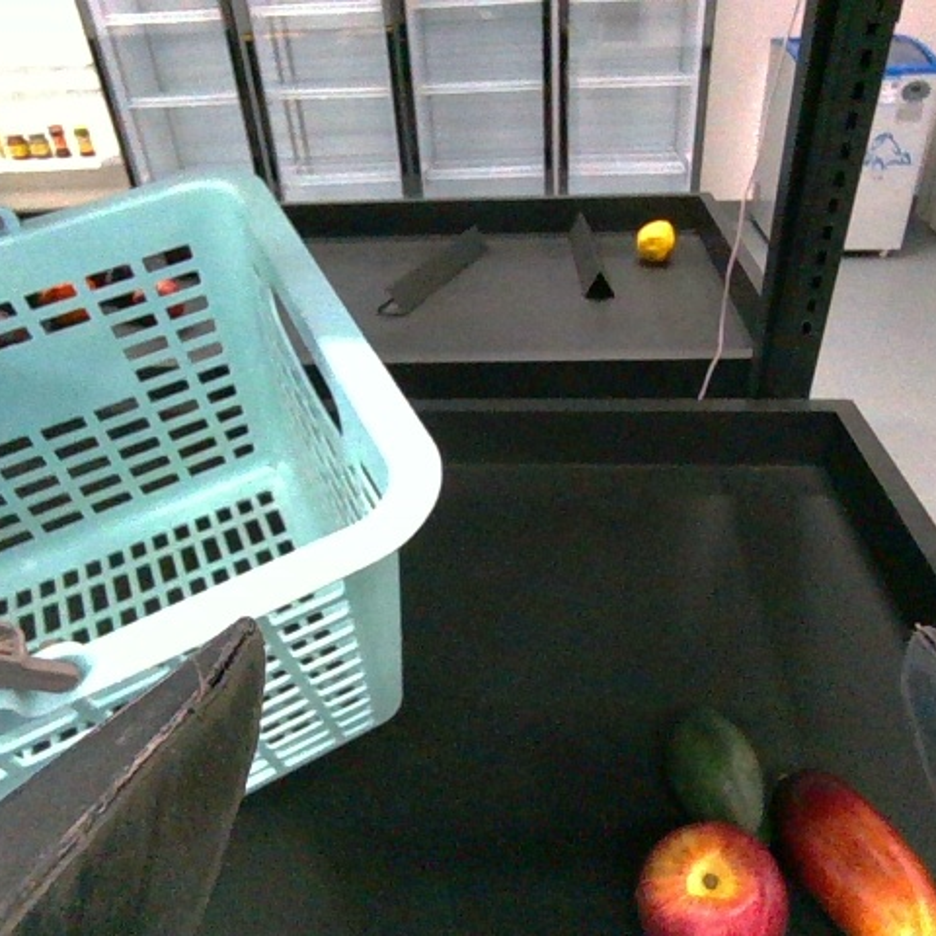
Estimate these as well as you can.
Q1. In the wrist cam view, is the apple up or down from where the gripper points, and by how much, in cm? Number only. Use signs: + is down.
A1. +32.3

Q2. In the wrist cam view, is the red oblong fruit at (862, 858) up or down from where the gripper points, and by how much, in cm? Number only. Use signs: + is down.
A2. +33.2

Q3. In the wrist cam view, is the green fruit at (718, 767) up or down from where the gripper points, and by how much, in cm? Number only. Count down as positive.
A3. +33.3

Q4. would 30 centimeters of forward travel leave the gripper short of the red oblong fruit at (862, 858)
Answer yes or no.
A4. No.

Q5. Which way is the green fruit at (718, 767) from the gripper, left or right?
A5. right

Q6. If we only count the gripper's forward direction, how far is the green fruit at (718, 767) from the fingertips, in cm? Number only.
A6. 25.6

